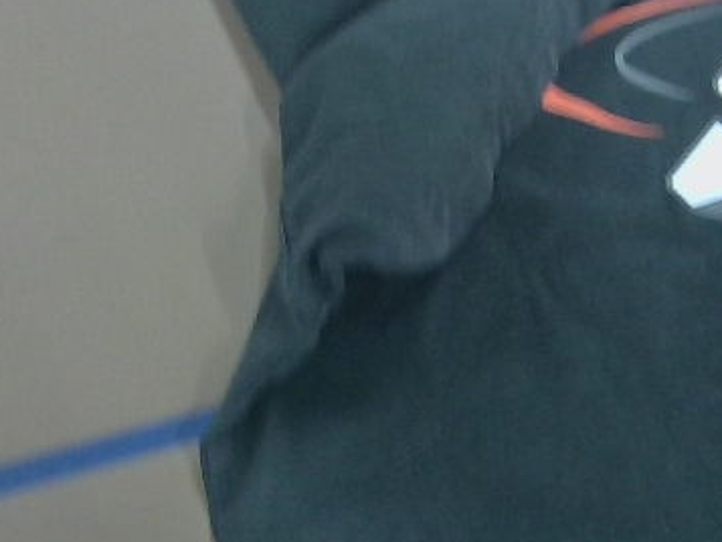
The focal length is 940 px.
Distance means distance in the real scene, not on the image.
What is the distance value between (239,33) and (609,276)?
17.1 cm

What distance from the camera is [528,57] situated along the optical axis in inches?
14.17

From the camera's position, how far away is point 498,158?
1.158 feet

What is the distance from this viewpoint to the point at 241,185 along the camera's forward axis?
34.6 cm

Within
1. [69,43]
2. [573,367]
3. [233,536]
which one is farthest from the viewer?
[69,43]

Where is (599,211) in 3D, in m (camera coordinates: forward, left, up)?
(0.345, -0.088, 0.022)

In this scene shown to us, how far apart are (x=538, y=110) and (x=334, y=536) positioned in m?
0.178

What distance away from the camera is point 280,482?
30.5 centimetres

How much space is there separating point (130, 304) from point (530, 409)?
0.463 feet

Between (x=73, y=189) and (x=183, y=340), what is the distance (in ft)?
0.233

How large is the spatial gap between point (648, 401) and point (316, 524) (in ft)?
0.385

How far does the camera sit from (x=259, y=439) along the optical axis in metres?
0.309

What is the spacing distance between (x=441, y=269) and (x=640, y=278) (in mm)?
71

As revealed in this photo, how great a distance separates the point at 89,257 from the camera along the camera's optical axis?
0.333 m

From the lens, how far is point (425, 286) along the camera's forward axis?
0.329m

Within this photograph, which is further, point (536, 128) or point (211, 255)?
point (536, 128)

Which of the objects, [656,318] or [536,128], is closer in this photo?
[656,318]

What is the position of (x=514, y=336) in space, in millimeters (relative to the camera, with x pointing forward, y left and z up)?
(325, -53, -23)

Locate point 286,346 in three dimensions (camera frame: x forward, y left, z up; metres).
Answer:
(0.313, 0.025, -0.025)

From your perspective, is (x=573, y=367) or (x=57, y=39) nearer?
(x=573, y=367)

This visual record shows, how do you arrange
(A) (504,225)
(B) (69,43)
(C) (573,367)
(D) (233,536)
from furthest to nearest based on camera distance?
1. (B) (69,43)
2. (A) (504,225)
3. (C) (573,367)
4. (D) (233,536)

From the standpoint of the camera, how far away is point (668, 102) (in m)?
0.368

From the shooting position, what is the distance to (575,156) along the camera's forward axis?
0.357m
